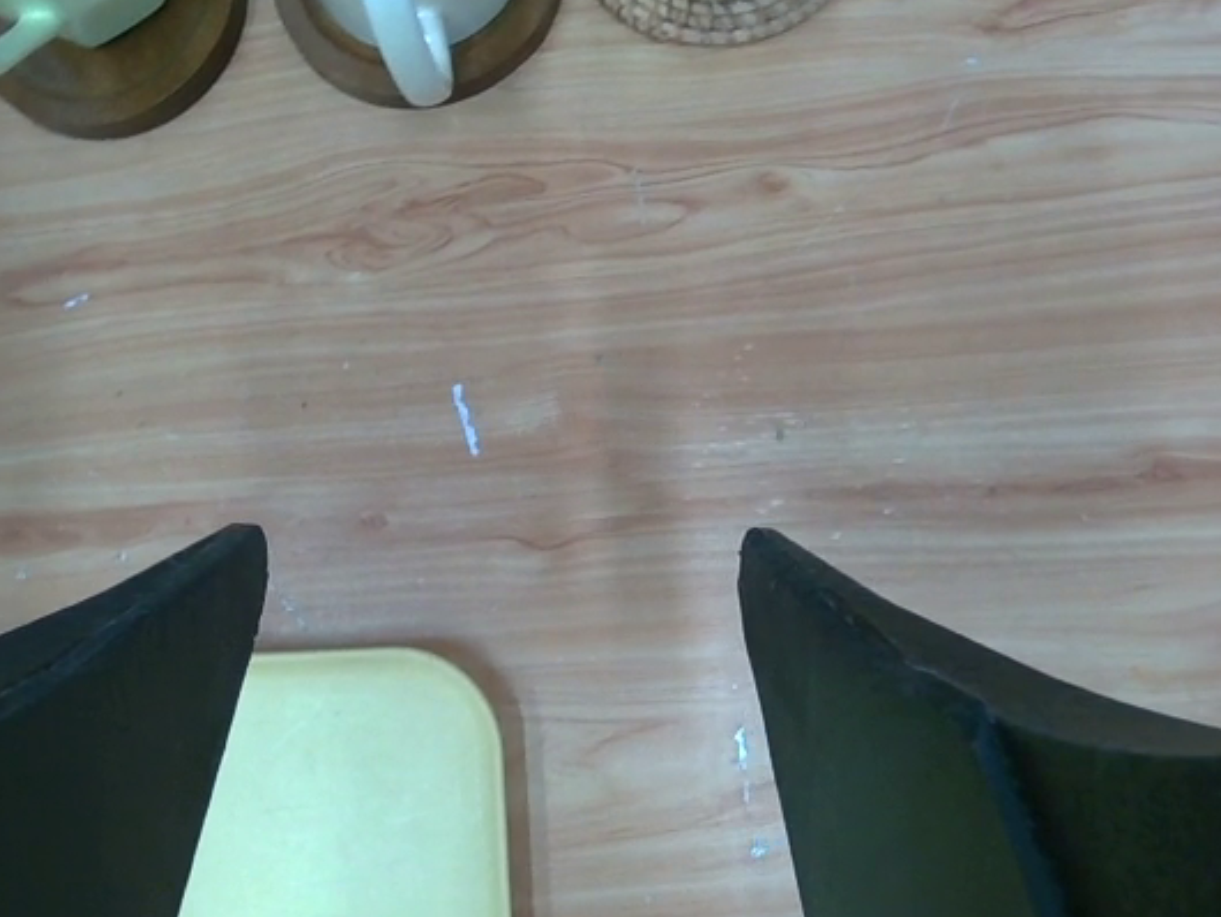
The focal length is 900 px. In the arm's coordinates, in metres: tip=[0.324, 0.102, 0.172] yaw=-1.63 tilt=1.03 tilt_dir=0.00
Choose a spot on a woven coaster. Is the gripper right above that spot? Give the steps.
Woven coaster: at (664, 3)
Spot straight below the gripper: (562, 568)
Error right in the picture ≈ 0.038 m
Error up in the picture ≈ 0.203 m
Picture right, in the arm's axes = (cos(yaw), sin(yaw)) = (cos(-1.63), sin(-1.63)) = (-0.059, -0.998)
Picture up, in the arm's axes = (-sin(yaw), cos(yaw)) = (0.998, -0.059)
Move = error right * picture right + error up * picture up = 0.038 * (-0.059, -0.998) + 0.203 * (0.998, -0.059) = (0.200, -0.050) m
Target = tip + move = (0.324, 0.102) + (0.200, -0.050) = (0.524, 0.052) m
Distance to move = sqrt(0.200^2 + (-0.050)^2) = 0.206 m
Lined up (within 0.02 m)? 0.206 >= 0.02, so no
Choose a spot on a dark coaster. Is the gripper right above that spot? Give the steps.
Dark coaster: at (120, 88)
Spot straight below the gripper: (562, 568)
Error right in the picture ≈ -0.165 m
Error up in the picture ≈ 0.177 m
Picture right, in the arm's axes = (cos(yaw), sin(yaw)) = (cos(-1.63), sin(-1.63)) = (-0.059, -0.998)
Picture up, in the arm's axes = (-sin(yaw), cos(yaw)) = (0.998, -0.059)
Move = error right * picture right + error up * picture up = -0.165 * (-0.059, -0.998) + 0.177 * (0.998, -0.059) = (0.186, 0.154) m
Target = tip + move = (0.324, 0.102) + (0.186, 0.154) = (0.510, 0.256) m
Distance to move = sqrt(0.186^2 + 0.154^2) = 0.241 m
Lined up (within 0.02 m)? 0.241 >= 0.02, so no
